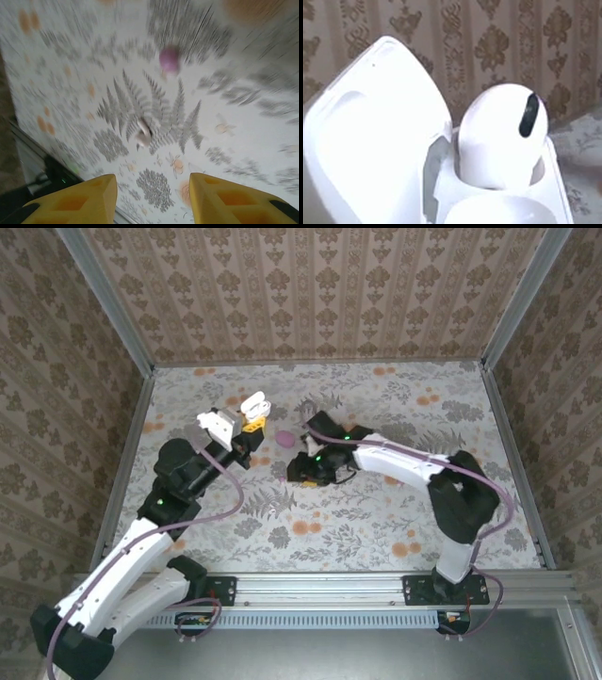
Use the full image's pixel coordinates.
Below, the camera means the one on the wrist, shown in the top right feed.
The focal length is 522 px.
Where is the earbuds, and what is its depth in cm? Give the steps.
Pixel: (499, 135)
Edges: (458, 136), (546, 136)
Size in pixels = 546 - 458 = 88 px
Physical size ~ 1.5 cm
Distance = focal length * physical size / size in pixels = 522 * 1.5 / 88 = 8.9 cm
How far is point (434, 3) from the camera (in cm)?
69.4
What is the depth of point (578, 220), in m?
0.65
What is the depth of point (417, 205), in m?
0.07
